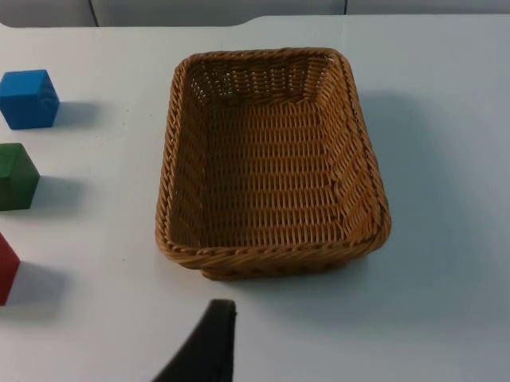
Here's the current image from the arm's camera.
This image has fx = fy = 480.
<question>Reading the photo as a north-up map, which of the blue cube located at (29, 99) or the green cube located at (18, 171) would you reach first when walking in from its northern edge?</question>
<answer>the blue cube</answer>
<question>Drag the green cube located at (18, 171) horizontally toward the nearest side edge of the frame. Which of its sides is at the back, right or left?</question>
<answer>right</answer>
